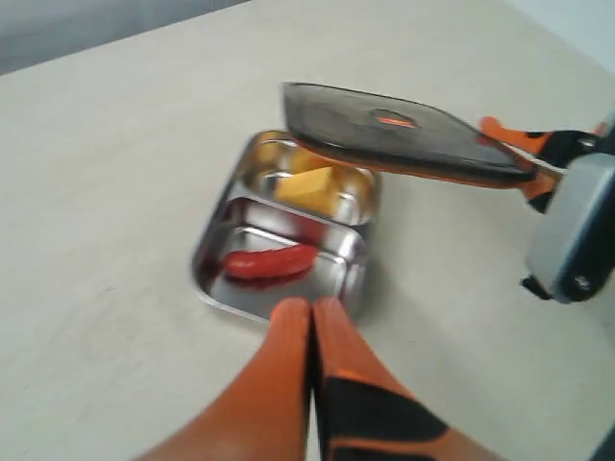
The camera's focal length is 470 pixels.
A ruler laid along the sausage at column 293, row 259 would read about 9.2cm.
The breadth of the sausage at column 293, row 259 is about 2.7cm.
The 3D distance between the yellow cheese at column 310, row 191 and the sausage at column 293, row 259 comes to 7.9cm.
